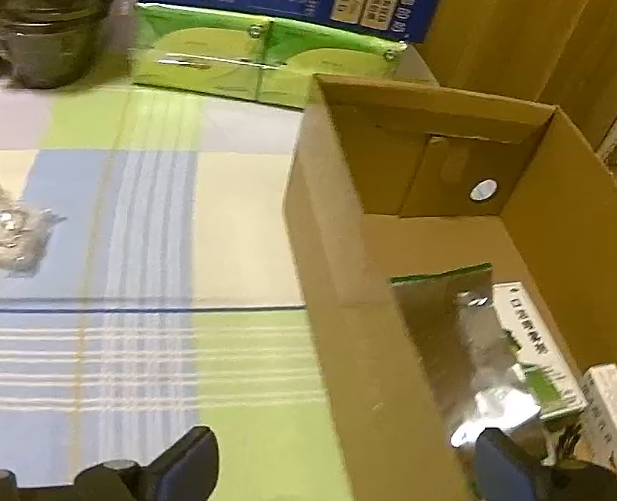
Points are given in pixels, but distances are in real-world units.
### What distance is there between pixel column 514, row 265 and pixel column 594, row 489? Use a full sentence.
The distance of pixel column 514, row 265 from pixel column 594, row 489 is about 42.4 centimetres.

### What distance is there between pixel column 607, row 342 and pixel column 339, row 27? Use a full sentence.
The distance of pixel column 607, row 342 from pixel column 339, row 27 is about 36.4 centimetres.

### What distance is there between pixel column 532, row 175 and pixel column 168, row 283? Use a full sentence.
The distance of pixel column 532, row 175 from pixel column 168, row 283 is about 31.4 centimetres.

